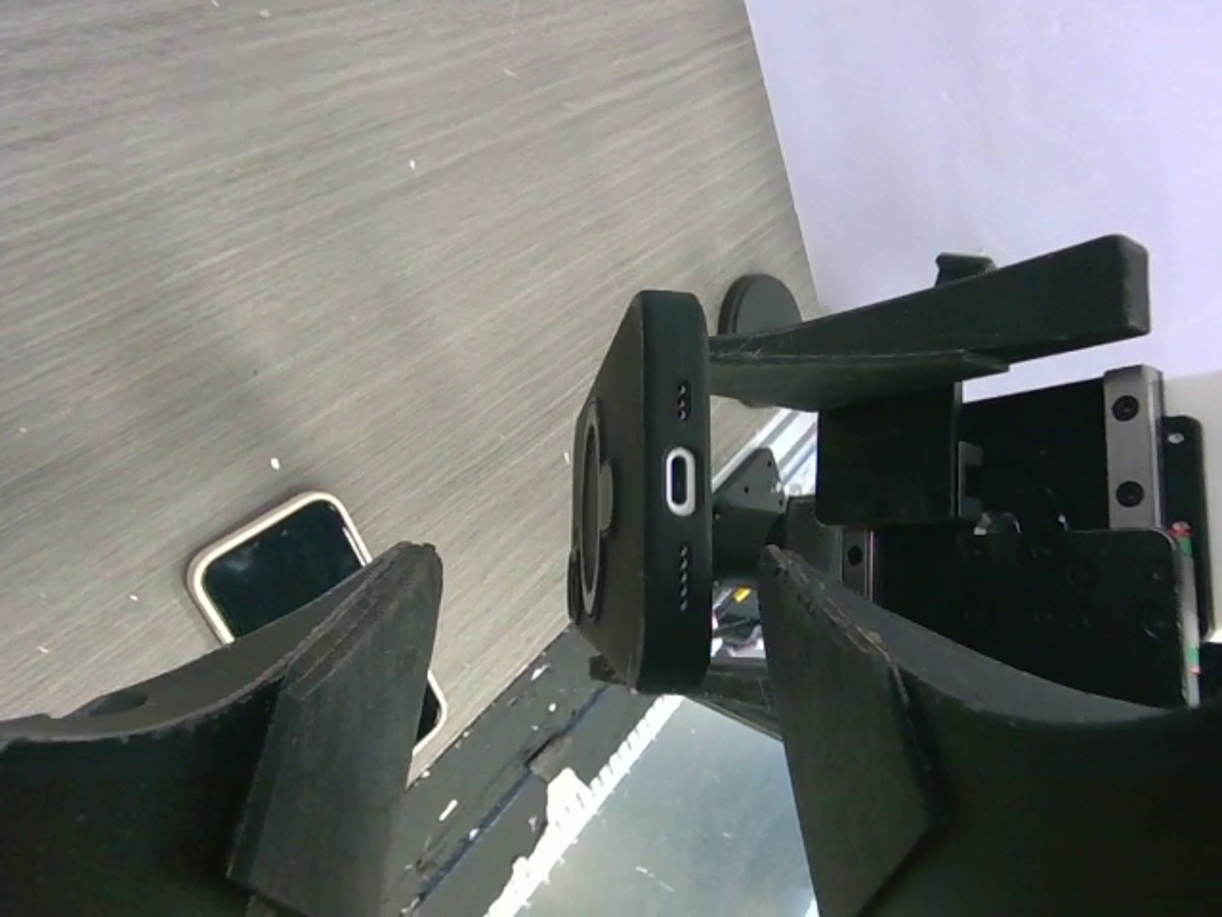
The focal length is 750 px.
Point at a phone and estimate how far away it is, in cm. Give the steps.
Position in the image: (642, 505)
Edge pixels: (639, 295), (639, 688)
Span in pixels = 688 - 295 = 393 px
Real span ≈ 6.8 cm
Distance from the camera = focal length * real span / span in pixels = 750 * 6.8 / 393 = 13.0 cm
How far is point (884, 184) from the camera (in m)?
0.663
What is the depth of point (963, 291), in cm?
17.9
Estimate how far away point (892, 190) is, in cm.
66.2
